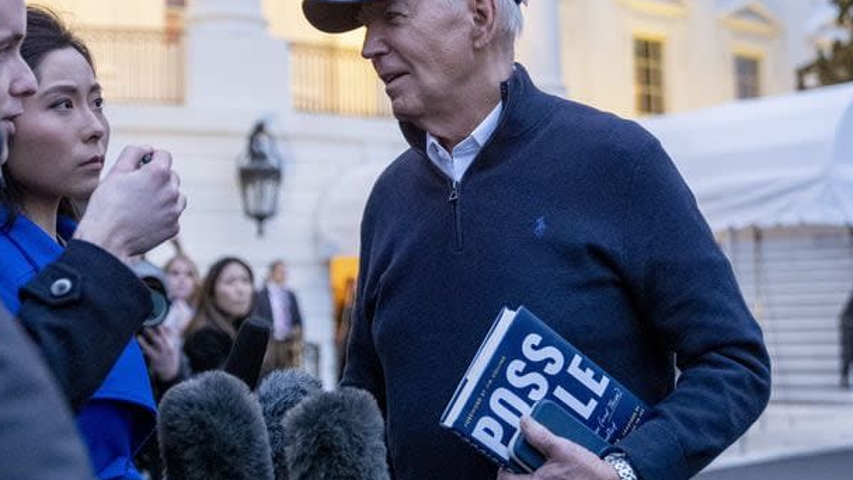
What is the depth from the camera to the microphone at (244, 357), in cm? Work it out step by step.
Edges: (262, 319), (239, 379)
Physical span across the line of sight ≈ 12.0 cm
Apparent span = √((262 - 239)² + (379 - 319)²) = 64 px
Focal length ≈ 1330 px
Depth = focal length × physical span / apparent span = 1330 × 12.0 / 64 = 249.4 cm
